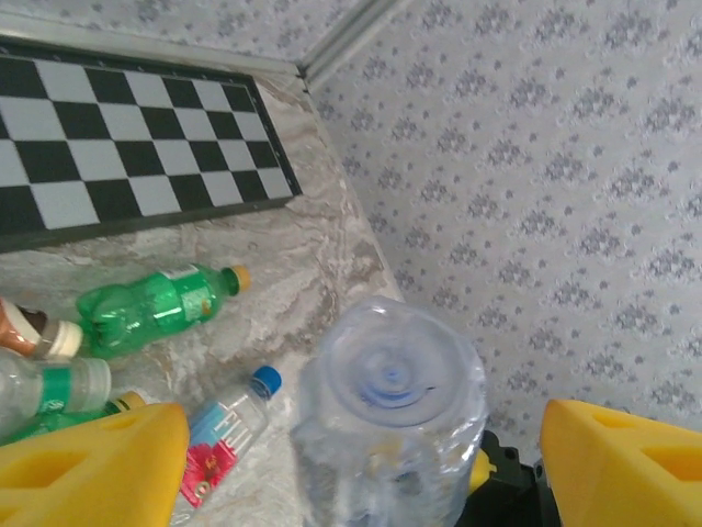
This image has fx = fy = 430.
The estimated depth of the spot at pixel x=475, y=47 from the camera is 62.2 cm.
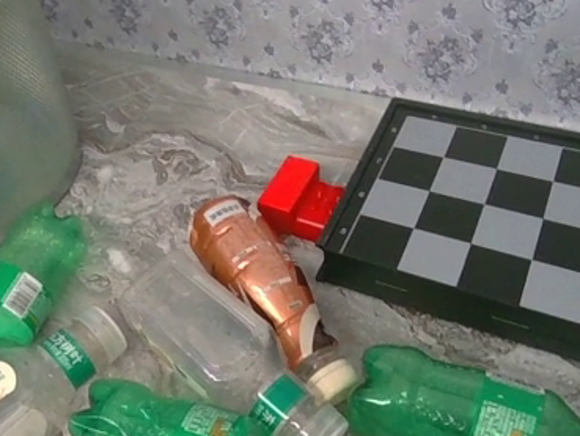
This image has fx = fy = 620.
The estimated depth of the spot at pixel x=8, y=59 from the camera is 43.5 cm.
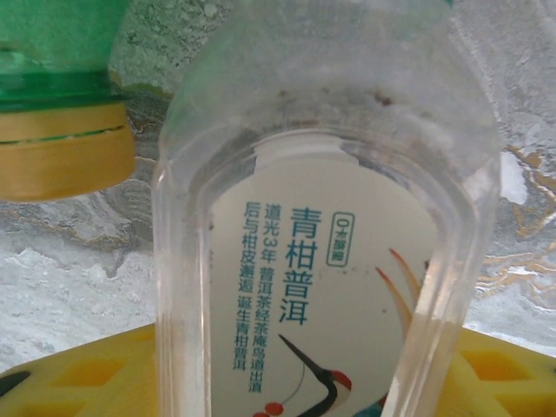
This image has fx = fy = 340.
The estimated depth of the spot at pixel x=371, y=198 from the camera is 5.9 cm.
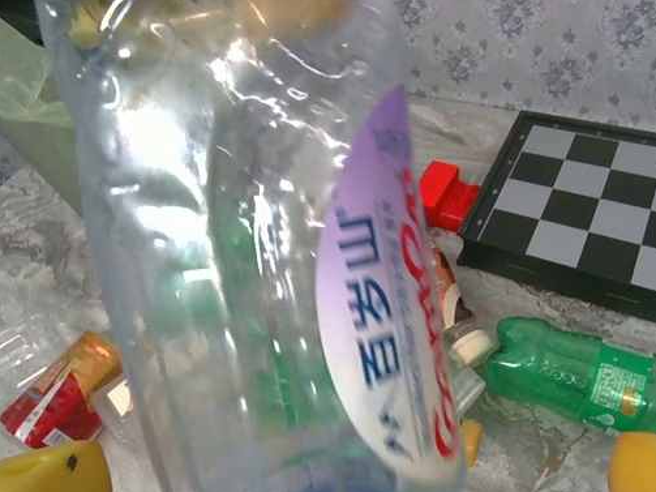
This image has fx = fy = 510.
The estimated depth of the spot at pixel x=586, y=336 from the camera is 33.7 cm.
